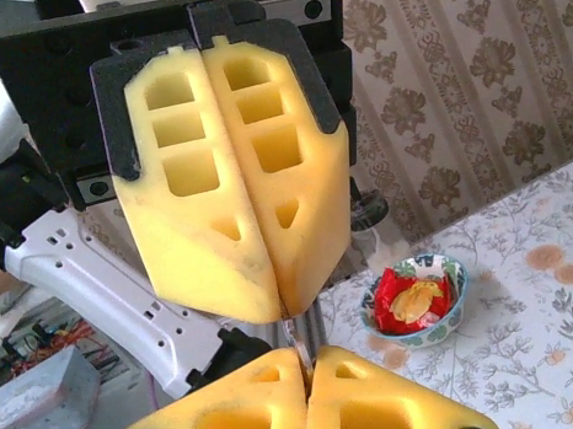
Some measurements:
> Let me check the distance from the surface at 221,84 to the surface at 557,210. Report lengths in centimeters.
roughly 58.5 cm
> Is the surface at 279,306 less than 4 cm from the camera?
no
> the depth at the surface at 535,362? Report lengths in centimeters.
roughly 43.3 cm
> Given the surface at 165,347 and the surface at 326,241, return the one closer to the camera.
the surface at 326,241
